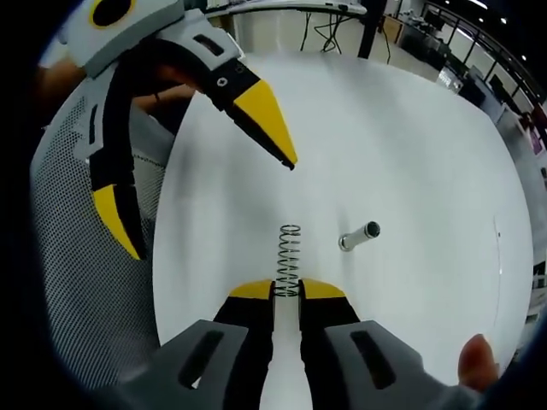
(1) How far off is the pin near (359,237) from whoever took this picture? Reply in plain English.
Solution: The distance from the camera to the pin near (359,237) comes out to 120mm.
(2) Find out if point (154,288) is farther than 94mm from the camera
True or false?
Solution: True
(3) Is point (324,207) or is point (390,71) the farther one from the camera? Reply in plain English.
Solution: Checking point (324,207) against point (390,71), the farther from the camera turns out to be point (390,71).
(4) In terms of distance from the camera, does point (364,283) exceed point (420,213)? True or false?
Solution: False
